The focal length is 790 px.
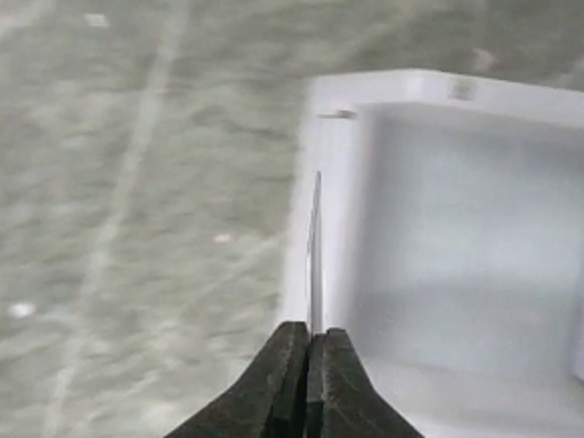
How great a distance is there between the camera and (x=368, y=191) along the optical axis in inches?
12.91

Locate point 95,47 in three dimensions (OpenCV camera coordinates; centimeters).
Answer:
(-8.4, -7.4, 34.8)

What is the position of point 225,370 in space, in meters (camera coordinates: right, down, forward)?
(-0.028, 0.066, 0.342)

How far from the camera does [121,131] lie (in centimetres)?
34.7

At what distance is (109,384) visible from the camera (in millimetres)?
352

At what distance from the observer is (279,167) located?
13.19 inches

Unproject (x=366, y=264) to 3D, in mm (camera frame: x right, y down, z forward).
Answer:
(31, 19, 329)

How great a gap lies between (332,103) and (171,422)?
0.16 metres

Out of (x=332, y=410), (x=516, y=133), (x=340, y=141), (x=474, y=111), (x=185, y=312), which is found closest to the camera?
(x=332, y=410)

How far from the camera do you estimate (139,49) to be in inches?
13.56

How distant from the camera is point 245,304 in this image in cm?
34.0

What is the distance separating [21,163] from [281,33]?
129 mm

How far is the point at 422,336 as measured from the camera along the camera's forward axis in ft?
1.07

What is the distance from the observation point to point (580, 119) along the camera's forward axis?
0.779 ft

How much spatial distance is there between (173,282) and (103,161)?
0.06 m

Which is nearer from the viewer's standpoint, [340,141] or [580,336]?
[340,141]

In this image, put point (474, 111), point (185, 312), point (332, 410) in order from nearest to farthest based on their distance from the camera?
1. point (332, 410)
2. point (474, 111)
3. point (185, 312)

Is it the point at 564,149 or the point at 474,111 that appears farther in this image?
the point at 564,149

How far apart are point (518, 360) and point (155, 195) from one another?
6.64 inches

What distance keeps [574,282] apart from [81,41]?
9.15 inches

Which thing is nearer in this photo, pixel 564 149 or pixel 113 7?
pixel 564 149

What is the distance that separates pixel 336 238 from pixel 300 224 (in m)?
0.04

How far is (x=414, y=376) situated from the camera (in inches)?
12.76
